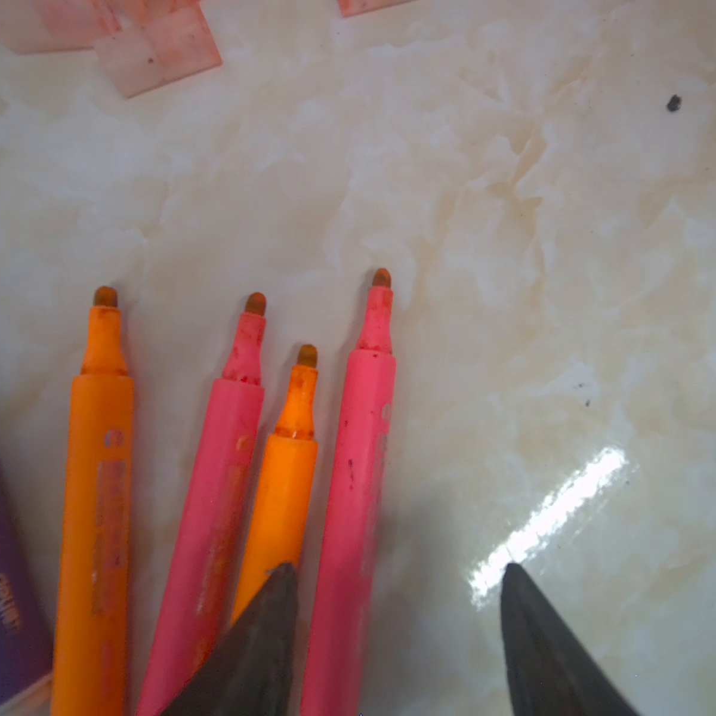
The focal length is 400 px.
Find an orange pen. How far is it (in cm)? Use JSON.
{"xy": [90, 652], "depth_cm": 10.3}
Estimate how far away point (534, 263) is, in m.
0.14
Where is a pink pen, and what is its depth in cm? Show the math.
Pixel: (190, 620)
Edge pixels: (185, 501), (241, 514)
Size in the image = √((241 - 185)² + (514 - 501)²) = 57 px
Actual size ≈ 1.5 cm
Distance = focal length × actual size / size in the image = 400 × 1.5 / 57 = 10.5 cm
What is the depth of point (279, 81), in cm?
14.3
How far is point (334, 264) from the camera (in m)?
0.13
